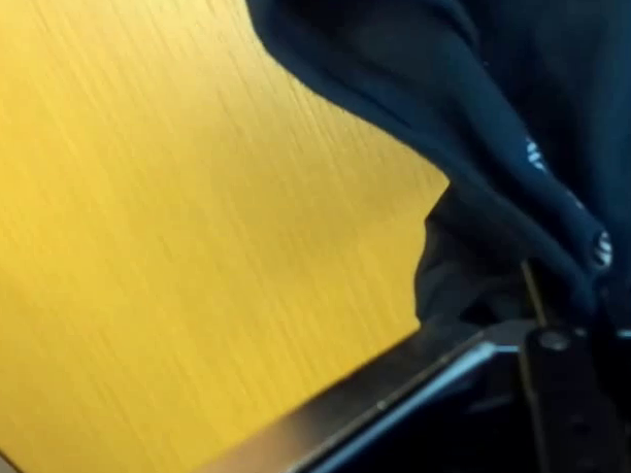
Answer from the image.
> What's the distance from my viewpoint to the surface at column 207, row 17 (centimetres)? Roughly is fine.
33 centimetres
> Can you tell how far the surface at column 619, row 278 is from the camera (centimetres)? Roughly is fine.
15 centimetres
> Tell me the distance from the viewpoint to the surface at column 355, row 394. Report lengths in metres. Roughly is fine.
0.11 metres
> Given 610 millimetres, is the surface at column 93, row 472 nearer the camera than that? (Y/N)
Y
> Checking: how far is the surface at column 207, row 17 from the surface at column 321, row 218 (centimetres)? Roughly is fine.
10 centimetres
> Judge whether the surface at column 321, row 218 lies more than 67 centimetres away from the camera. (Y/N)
N
